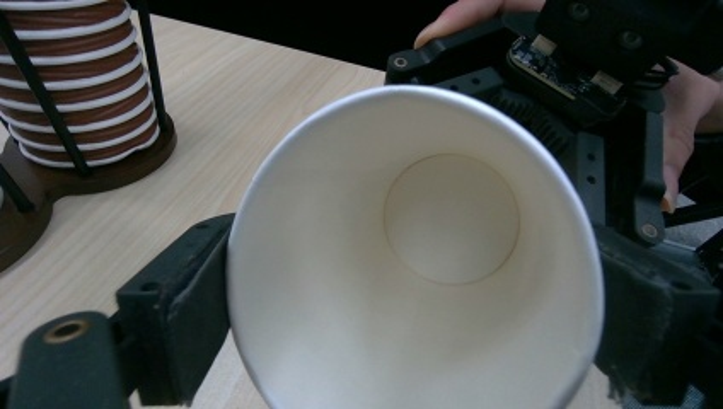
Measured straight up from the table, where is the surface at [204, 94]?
about 0.0cm
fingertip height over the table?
about 10.9cm
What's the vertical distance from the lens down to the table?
about 19.2cm
